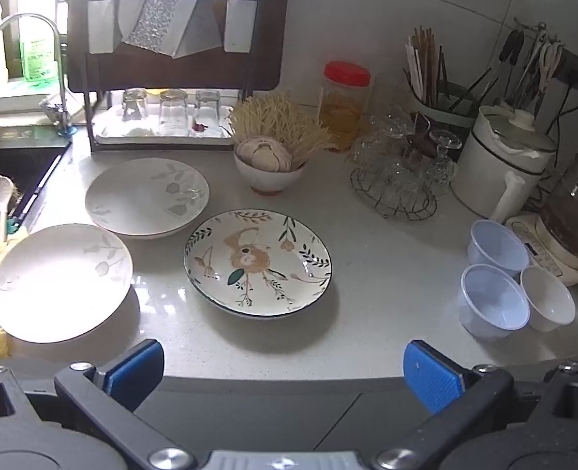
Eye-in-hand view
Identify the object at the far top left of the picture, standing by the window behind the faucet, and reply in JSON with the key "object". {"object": "green bottle"}
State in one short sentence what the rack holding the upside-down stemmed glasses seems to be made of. The rack seems to be made of metal wire.
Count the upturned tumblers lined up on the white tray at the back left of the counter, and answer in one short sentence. There are three tumblers on the tray.
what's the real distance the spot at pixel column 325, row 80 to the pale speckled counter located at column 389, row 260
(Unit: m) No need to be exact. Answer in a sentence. Measured point to point, the spot at pixel column 325, row 80 and the pale speckled counter located at column 389, row 260 are 0.38 m apart.
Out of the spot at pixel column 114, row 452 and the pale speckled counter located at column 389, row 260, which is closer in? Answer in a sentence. In the depth comparison of the spot at pixel column 114, row 452 and the pale speckled counter located at column 389, row 260, the closer one is the spot at pixel column 114, row 452.
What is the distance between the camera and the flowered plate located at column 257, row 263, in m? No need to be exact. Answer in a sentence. From the viewpoint of this photo, the flowered plate located at column 257, row 263 is 0.51 m away.
